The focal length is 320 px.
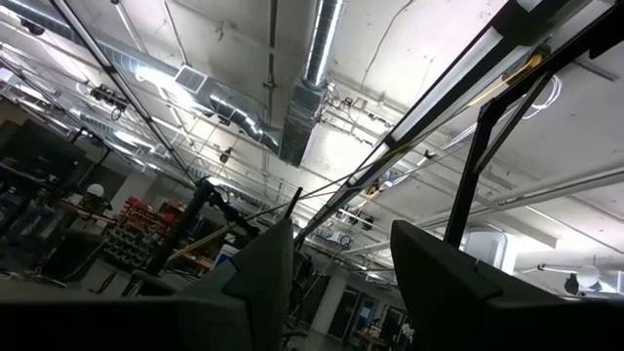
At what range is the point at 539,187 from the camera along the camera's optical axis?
8.169 ft

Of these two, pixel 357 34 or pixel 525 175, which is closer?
pixel 357 34

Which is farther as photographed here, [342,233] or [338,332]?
[342,233]

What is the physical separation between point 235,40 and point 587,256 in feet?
12.782

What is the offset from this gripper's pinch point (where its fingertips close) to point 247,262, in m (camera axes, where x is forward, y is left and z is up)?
(-0.037, 0.026, 0.000)

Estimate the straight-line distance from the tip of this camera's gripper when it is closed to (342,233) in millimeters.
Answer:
4735

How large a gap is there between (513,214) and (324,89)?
2.223 m

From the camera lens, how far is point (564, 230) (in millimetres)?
2930

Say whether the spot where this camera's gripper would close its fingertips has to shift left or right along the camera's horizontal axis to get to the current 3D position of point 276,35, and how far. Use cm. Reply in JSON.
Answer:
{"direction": "left", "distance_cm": 29.6}

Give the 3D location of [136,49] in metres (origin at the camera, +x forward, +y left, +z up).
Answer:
(3.198, 1.816, 1.321)

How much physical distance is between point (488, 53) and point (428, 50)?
28.81 inches

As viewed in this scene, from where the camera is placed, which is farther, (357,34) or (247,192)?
(247,192)

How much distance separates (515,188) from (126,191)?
495.3 centimetres

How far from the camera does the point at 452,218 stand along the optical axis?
605 millimetres

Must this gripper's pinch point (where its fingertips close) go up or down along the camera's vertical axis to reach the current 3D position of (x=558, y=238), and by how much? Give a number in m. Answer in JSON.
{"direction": "down", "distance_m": 0.567}

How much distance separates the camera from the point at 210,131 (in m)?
4.412

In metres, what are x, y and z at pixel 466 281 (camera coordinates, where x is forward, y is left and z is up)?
(0.064, -0.031, -0.021)

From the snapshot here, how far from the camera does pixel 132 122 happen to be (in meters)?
4.673

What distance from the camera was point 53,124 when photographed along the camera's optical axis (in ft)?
15.647

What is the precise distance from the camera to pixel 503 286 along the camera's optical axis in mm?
62

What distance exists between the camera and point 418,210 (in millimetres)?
3753

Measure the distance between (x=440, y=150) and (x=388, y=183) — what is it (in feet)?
2.783

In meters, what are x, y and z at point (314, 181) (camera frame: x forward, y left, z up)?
(4.384, 0.004, -0.046)

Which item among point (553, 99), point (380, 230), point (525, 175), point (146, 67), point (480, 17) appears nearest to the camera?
point (480, 17)

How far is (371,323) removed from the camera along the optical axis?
12.954ft

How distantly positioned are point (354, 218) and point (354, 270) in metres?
0.733

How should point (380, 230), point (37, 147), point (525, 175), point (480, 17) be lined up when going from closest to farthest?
1. point (480, 17)
2. point (525, 175)
3. point (37, 147)
4. point (380, 230)
